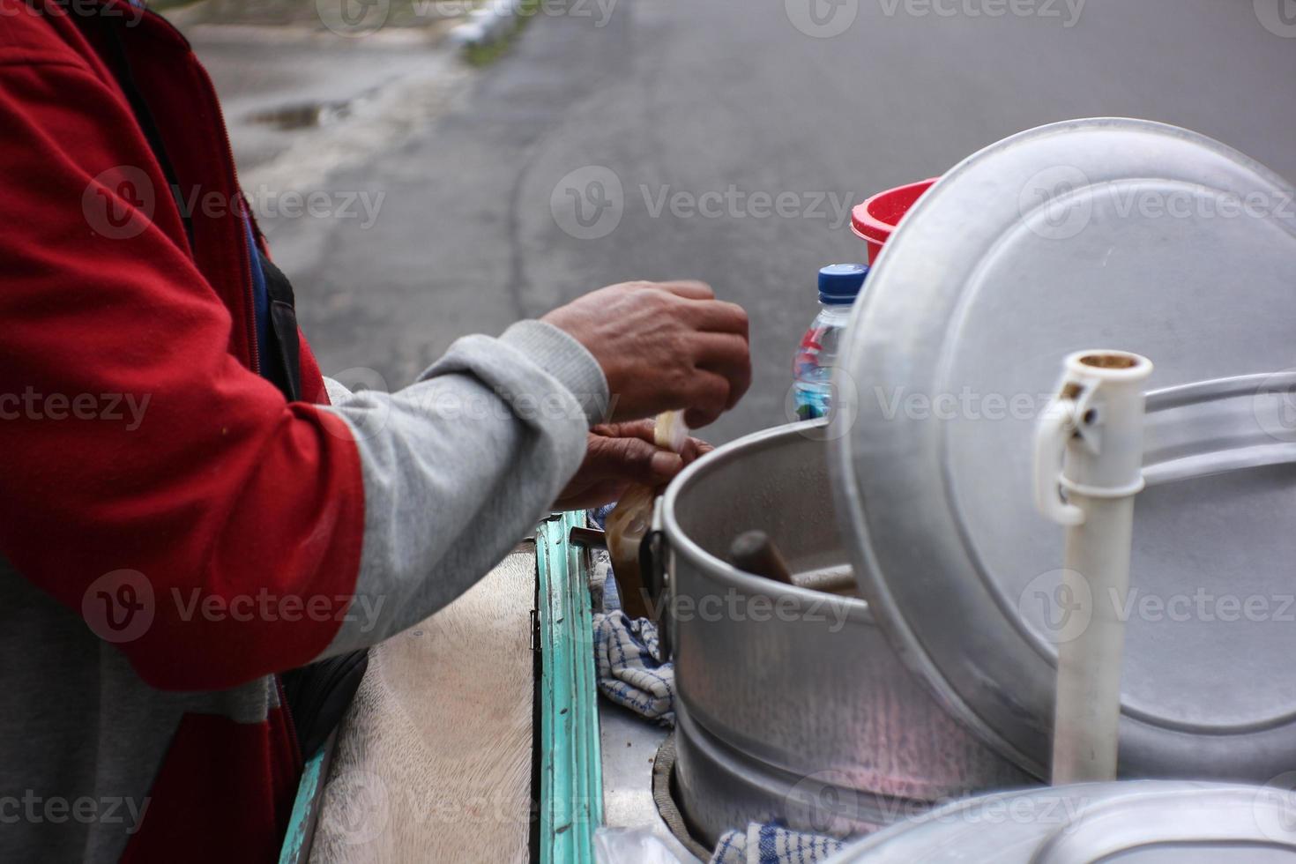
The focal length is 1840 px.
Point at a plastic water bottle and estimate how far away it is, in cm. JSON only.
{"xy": [824, 339], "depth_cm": 122.4}
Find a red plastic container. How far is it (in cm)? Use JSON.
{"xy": [885, 214], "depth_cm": 124.9}
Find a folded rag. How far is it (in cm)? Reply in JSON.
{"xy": [633, 666], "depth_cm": 113.7}
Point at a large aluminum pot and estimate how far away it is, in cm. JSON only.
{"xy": [794, 662], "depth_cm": 88.2}
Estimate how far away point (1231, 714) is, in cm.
83.6
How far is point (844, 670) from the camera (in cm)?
86.9
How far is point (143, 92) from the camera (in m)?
0.991
